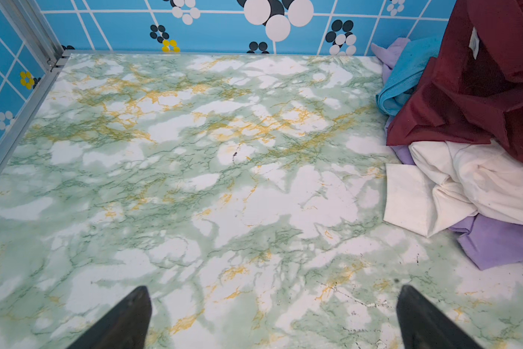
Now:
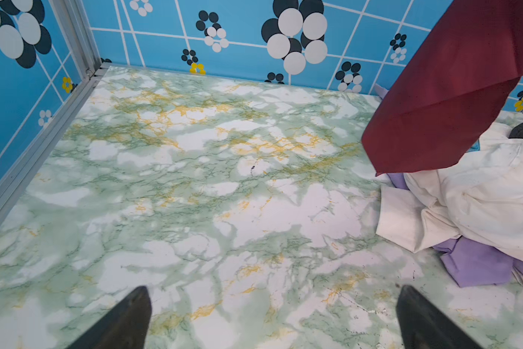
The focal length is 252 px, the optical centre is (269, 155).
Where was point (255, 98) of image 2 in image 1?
[235, 74]
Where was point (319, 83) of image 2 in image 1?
[308, 48]
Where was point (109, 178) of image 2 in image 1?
[75, 183]
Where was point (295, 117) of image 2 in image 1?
[281, 91]
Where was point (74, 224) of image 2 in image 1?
[37, 239]
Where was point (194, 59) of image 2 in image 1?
[164, 35]
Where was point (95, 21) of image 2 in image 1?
[45, 3]
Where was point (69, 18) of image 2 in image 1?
[12, 2]
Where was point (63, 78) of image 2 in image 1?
[20, 73]
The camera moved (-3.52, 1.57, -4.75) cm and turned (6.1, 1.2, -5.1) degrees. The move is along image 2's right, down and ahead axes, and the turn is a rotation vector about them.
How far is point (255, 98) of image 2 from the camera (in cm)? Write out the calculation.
Same point in image 1: (235, 74)
Lens distortion: small, but non-square pixels can throw off triangulation
Depth by eye ≈ 57.3 cm
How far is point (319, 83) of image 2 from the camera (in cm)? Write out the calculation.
Same point in image 1: (308, 48)
Lens distortion: small, but non-square pixels can throw off triangulation
Depth by eye ≈ 67.1 cm
